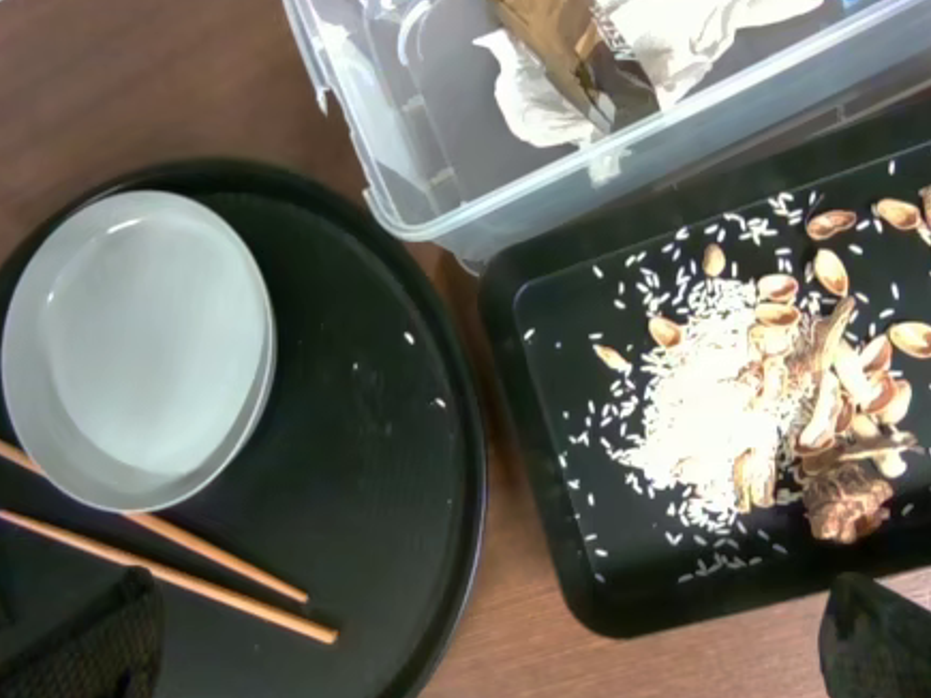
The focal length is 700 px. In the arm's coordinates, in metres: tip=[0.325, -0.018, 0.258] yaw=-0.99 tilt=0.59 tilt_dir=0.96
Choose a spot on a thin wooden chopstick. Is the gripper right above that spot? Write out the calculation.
Thin wooden chopstick: pixel (78, 542)
Spot straight below the gripper: (615, 479)
Offset right in the picture ≈ -0.323 m
Offset up in the picture ≈ -0.047 m
Picture right, in the arm's axes = (cos(yaw), sin(yaw)) = (cos(-0.99), sin(-0.99)) = (0.549, -0.836)
Picture up, in the arm's axes = (-sin(yaw), cos(yaw)) = (0.836, 0.549)
Move = offset right × picture right + offset up × picture up = -0.323 × (0.549, -0.836) + (-0.047) × (0.836, 0.549) = (-0.217, 0.244) m
Target = tip + move = (0.325, -0.018) + (-0.217, 0.244) = (0.108, 0.226) m
Distance to move = √((-0.217)² + 0.244²) = 0.327 m
Lined up (within 0.02 m)? 0.327 ≥ 0.02, so no
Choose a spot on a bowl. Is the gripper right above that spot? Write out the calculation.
Bowl: pixel (140, 322)
Spot straight below the gripper: (615, 479)
Offset right in the picture ≈ -0.285 m
Offset up in the picture ≈ 0.088 m
Picture right, in the arm's axes = (cos(yaw), sin(yaw)) = (cos(-0.99), sin(-0.99)) = (0.549, -0.836)
Picture up, in the arm's axes = (-sin(yaw), cos(yaw)) = (0.836, 0.549)
Move = offset right × picture right + offset up × picture up = -0.285 × (0.549, -0.836) + 0.088 × (0.836, 0.549) = (-0.083, 0.287) m
Target = tip + move = (0.325, -0.018) + (-0.083, 0.287) = (0.242, 0.269) m
Distance to move = √((-0.083)² + 0.287²) = 0.299 m
Lined up (within 0.02 m)? 0.299 ≥ 0.02, so no
